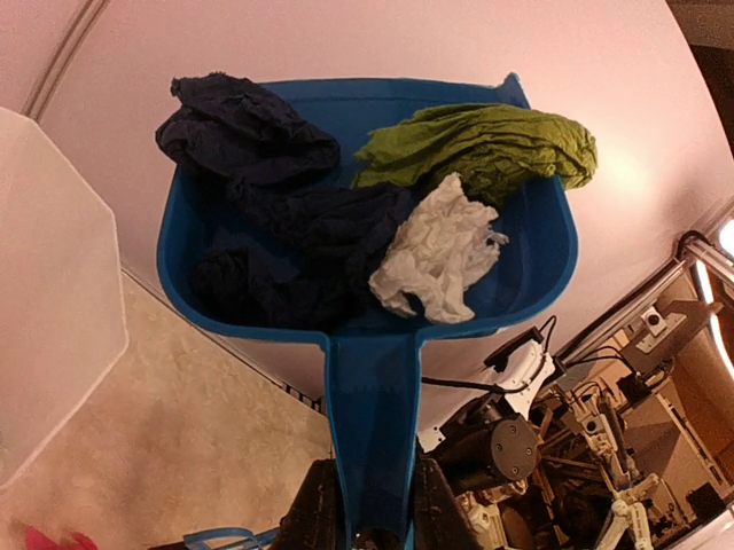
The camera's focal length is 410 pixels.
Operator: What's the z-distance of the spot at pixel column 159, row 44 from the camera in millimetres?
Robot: Around 458 mm
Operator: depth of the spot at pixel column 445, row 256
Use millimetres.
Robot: Around 103 mm
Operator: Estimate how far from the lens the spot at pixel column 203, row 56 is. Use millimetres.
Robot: Around 474 mm
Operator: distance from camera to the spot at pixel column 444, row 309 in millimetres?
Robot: Around 99 mm
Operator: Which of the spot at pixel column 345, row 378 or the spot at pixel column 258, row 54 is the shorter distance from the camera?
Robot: The spot at pixel column 345, row 378
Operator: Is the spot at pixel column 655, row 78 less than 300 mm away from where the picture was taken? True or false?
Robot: False
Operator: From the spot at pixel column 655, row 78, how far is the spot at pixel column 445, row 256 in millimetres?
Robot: Around 675 mm
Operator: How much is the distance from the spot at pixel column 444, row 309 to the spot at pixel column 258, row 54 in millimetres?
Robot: Around 516 mm
